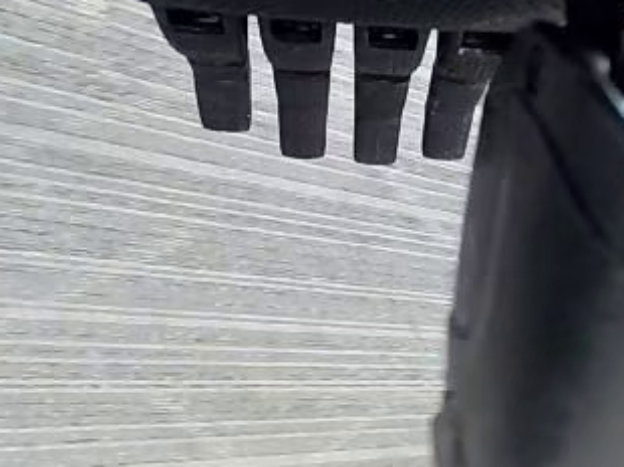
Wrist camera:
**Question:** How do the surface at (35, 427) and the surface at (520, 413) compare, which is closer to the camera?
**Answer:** The surface at (520, 413) sits closer.

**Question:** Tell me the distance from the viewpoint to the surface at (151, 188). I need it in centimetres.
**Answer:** I'd say 64.8 centimeters.

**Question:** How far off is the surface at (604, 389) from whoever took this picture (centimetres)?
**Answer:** It's roughly 5.9 centimeters from the lens.

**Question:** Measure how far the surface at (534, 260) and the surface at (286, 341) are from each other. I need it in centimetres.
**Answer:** approx 67.5 centimeters

